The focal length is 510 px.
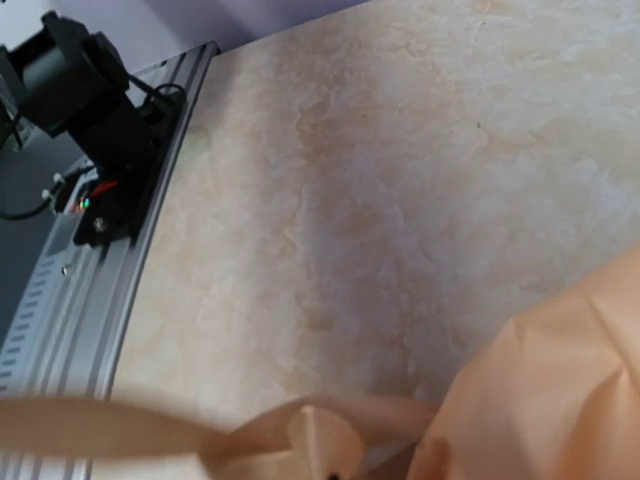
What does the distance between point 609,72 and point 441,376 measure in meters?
0.248

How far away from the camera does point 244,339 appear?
289 millimetres

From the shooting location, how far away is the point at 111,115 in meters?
0.413

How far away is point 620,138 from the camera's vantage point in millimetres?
278

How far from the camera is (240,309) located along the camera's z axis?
30.5 cm

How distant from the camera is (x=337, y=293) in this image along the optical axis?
11.25 inches

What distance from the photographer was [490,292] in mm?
249

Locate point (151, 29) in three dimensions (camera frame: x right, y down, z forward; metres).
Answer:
(-0.204, -0.263, 0.594)

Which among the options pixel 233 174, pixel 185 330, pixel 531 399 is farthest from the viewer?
pixel 233 174

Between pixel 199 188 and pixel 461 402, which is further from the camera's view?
pixel 199 188

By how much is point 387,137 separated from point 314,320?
0.149m

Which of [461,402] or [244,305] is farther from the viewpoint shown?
[244,305]

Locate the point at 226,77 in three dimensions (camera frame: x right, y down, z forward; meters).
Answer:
(-0.094, -0.172, 0.523)

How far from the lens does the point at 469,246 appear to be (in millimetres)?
272

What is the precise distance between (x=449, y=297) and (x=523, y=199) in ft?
0.248

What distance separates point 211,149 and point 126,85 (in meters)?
0.091

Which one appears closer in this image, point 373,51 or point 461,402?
point 461,402

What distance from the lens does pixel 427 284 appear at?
0.876ft

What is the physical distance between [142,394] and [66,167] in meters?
0.343

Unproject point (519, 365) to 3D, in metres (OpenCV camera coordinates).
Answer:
(0.062, 0.038, 0.146)

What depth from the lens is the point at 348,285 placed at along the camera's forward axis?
286mm

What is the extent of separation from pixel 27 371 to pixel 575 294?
14.16 inches

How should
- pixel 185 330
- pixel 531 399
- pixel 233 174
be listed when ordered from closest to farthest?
1. pixel 531 399
2. pixel 185 330
3. pixel 233 174
